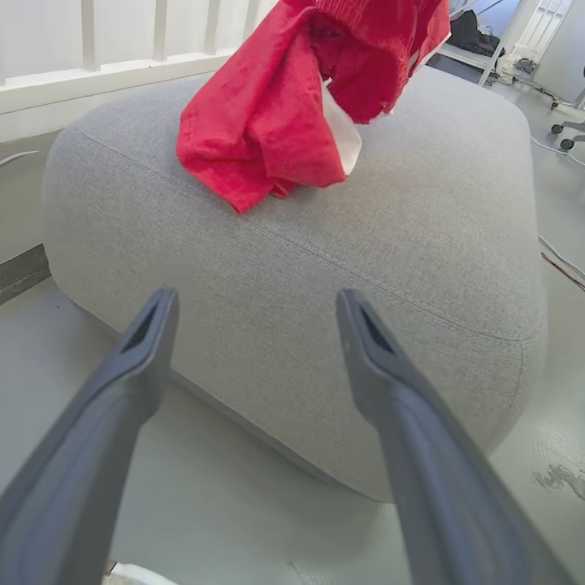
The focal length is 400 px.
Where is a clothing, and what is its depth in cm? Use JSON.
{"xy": [275, 121], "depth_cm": 32.5}
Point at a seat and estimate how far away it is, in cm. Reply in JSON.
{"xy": [292, 269], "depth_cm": 33.9}
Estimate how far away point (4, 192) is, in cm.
71.1
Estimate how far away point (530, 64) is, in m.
3.824
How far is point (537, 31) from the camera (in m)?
3.692
